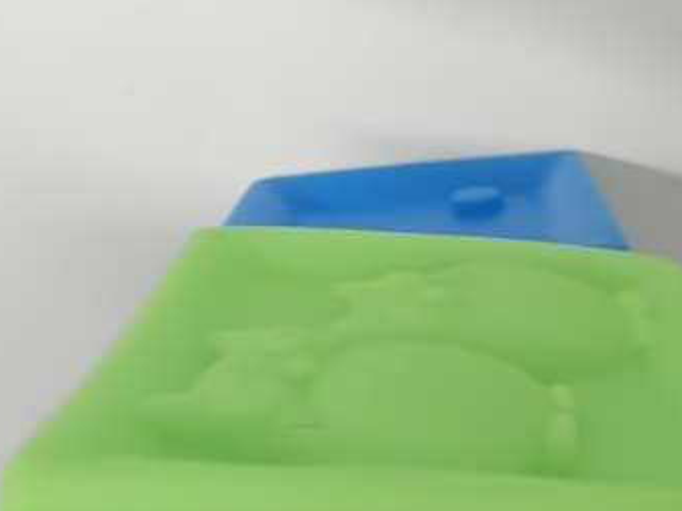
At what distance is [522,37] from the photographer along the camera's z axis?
153mm

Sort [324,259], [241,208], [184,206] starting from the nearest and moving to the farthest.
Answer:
[324,259] < [241,208] < [184,206]

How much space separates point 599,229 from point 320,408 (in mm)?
57

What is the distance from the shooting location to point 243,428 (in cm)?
7.4

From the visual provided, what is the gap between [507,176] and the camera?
0.152m

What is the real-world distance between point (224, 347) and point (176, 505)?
0.056 ft

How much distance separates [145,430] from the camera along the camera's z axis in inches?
2.91

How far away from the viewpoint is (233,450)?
7.3cm

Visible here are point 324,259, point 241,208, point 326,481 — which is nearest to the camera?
point 326,481

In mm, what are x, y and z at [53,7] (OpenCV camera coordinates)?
(-43, -37, 160)

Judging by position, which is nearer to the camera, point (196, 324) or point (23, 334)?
point (196, 324)

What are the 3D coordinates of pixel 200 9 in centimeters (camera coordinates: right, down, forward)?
(-2.1, -3.7, 15.8)

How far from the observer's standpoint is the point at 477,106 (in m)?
0.157

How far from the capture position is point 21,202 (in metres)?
0.170

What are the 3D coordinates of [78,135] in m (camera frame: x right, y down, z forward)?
(-0.041, -0.019, 0.166)

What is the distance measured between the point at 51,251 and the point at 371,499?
0.379ft

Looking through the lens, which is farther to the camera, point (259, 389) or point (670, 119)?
point (670, 119)

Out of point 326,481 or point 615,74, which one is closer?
point 326,481

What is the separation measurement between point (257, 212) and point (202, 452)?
73 mm

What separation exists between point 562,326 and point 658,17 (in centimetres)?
8.0

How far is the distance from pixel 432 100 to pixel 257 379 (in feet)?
0.287

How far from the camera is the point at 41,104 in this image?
0.165 meters

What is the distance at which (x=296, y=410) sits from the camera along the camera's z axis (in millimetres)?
76
